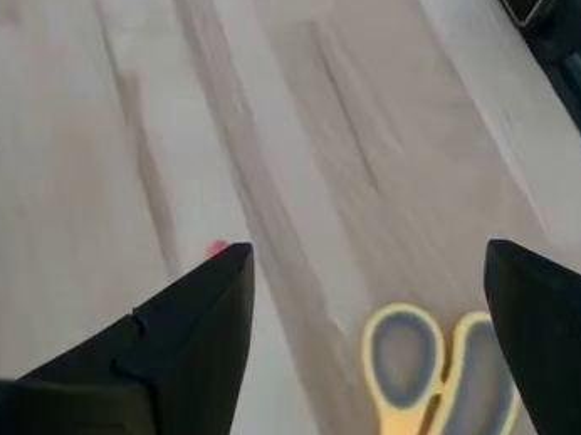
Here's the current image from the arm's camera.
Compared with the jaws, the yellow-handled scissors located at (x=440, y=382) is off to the right.
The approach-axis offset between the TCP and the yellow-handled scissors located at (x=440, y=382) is 4 in.
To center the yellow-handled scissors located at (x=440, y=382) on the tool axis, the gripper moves 2 in right and 5 in down.
